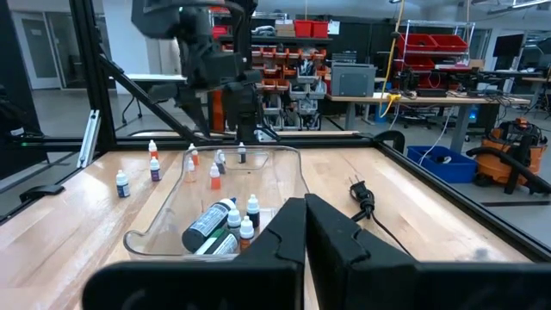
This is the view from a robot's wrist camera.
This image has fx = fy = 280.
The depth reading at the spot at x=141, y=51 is 4.2 metres.
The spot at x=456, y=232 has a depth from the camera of 0.4 metres.
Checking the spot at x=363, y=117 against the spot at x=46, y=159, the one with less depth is the spot at x=46, y=159.
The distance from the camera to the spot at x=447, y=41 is 3.5 metres.
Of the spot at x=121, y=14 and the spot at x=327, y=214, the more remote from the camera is the spot at x=121, y=14.
